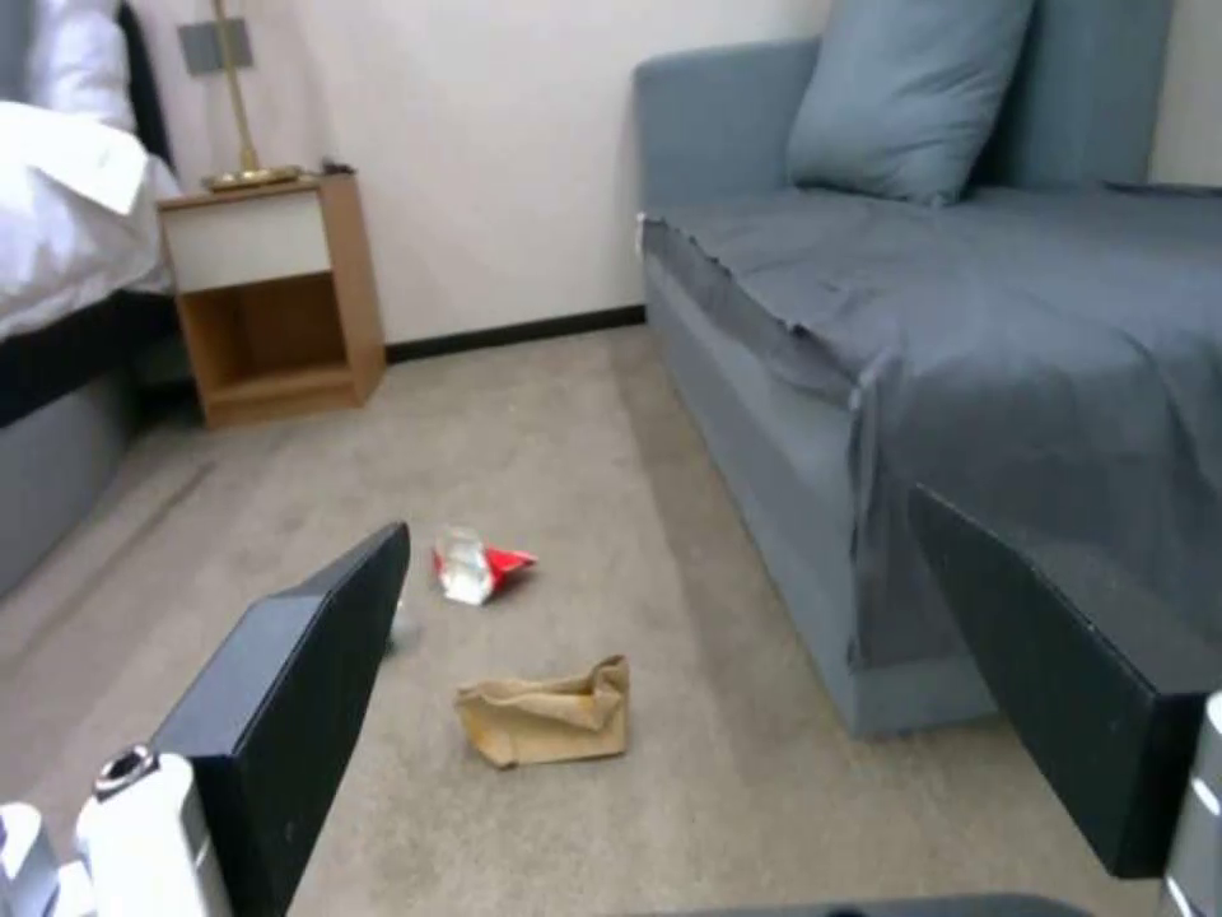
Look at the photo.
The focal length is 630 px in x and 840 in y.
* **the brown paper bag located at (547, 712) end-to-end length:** 17.4cm
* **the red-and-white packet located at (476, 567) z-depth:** 89.4cm
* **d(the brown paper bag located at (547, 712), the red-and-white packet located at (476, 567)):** 29.1cm
